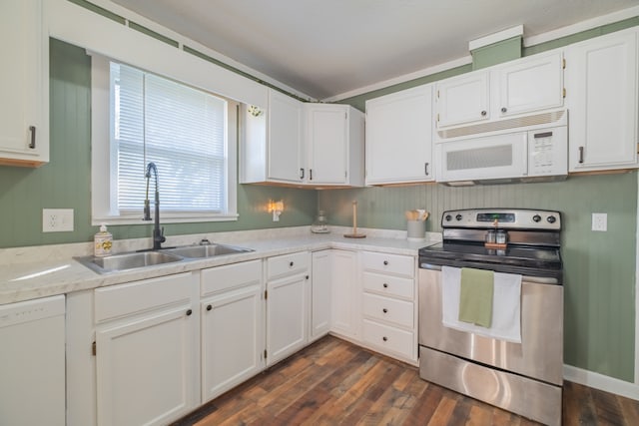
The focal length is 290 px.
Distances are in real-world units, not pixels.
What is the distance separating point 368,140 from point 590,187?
68.6 inches

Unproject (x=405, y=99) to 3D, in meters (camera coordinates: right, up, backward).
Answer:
(0.78, 1.03, -2.57)

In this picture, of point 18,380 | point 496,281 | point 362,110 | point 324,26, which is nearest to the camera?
point 18,380

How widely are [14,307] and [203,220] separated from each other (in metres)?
1.36

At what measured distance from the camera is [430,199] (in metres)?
2.73

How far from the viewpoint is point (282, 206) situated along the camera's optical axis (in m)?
3.03

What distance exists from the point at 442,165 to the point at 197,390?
2.36 metres

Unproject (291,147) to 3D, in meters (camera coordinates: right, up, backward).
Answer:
(-0.27, 0.63, -2.71)

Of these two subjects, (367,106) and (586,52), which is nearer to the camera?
(586,52)

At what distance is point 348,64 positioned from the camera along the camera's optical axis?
2674 mm

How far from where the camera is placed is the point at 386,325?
237cm

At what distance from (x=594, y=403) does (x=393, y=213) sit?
6.41 feet

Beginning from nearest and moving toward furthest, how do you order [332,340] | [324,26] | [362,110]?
1. [324,26]
2. [332,340]
3. [362,110]

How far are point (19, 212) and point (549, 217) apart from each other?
3.38 meters

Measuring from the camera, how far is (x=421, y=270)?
2111mm

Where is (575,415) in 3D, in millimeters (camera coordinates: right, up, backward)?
(1566, -1239, -1746)

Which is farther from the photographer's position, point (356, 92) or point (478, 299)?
point (356, 92)

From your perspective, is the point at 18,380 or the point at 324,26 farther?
the point at 324,26

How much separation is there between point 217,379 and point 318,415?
0.66 m

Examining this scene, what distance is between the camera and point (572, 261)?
211 cm

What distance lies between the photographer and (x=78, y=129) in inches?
68.7

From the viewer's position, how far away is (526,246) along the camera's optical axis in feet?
7.06

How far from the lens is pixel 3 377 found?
3.44ft
